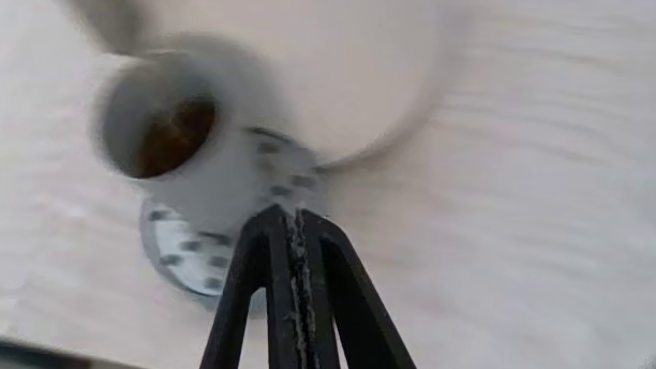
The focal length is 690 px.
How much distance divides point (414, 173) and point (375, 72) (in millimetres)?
95

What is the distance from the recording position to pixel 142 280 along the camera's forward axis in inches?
19.38

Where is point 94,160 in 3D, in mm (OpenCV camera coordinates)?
(-189, -21, 542)

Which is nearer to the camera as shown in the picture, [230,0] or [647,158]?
[230,0]

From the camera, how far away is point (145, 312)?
1.578ft

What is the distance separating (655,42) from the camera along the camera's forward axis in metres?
0.508

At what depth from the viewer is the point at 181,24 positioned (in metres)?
0.347

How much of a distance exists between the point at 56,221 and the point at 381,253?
0.255m

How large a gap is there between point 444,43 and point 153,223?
248mm

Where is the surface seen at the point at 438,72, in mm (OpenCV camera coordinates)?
(75, -79, 525)

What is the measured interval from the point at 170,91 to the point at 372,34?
4.53 inches

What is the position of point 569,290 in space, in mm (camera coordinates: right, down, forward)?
(145, 66, 446)

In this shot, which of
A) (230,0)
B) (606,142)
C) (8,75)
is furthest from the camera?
(8,75)

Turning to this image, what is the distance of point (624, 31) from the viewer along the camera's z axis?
51.5 cm

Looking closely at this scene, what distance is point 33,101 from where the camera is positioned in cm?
57.8

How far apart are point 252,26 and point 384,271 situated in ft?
0.637

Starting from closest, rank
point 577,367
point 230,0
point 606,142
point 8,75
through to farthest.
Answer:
point 230,0 → point 577,367 → point 606,142 → point 8,75

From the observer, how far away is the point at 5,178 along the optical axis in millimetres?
550

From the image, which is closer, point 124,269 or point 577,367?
point 577,367

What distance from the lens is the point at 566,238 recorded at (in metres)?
0.460

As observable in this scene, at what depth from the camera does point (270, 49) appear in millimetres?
372

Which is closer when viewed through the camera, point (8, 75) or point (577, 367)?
point (577, 367)

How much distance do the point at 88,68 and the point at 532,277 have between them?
0.389m
